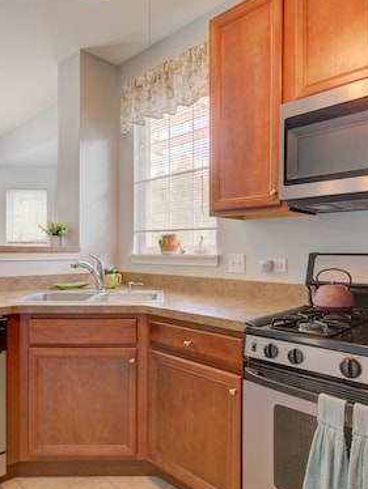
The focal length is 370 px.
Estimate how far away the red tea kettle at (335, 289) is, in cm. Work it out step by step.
Opposite edges: (311, 295), (353, 295)
Physical size: about 17.4 cm
Apparent size = 353 - 311 = 42 px
Depth = focal length * physical size / apparent size = 370 * 17.4 / 42 = 153.3 cm
